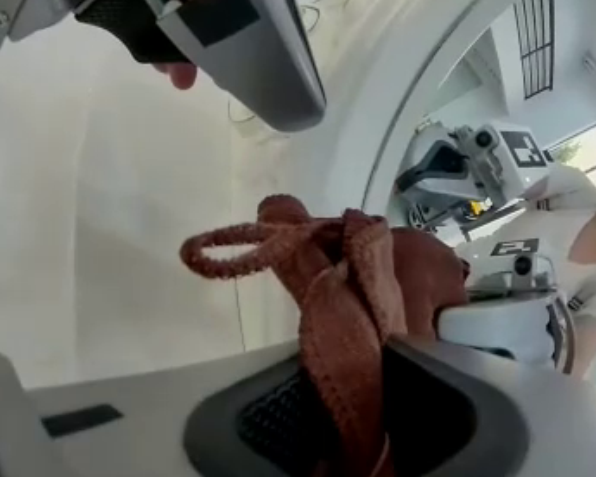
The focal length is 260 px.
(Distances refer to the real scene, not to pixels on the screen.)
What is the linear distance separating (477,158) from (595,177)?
6534 mm

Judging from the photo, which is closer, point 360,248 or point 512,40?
point 360,248

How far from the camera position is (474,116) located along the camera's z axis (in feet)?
14.400

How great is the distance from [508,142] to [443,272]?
0.178 meters

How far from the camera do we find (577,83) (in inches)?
110.46

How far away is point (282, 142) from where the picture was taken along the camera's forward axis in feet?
0.631

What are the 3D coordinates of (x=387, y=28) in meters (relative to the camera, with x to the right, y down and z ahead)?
(0.050, -0.130, 0.124)

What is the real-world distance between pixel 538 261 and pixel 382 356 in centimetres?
18.9

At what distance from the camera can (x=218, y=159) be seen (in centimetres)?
26.1

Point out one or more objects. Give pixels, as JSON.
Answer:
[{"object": "cloth", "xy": [330, 268]}]

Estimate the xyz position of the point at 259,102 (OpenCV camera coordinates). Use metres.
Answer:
(-0.016, -0.049, 0.089)

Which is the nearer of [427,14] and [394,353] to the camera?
[394,353]

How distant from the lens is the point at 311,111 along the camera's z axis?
9.7 cm

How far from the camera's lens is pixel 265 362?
8.7 cm

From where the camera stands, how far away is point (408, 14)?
11.4cm

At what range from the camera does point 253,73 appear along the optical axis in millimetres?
75

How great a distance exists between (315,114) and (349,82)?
2.74 inches

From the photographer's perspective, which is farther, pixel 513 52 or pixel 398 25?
pixel 513 52
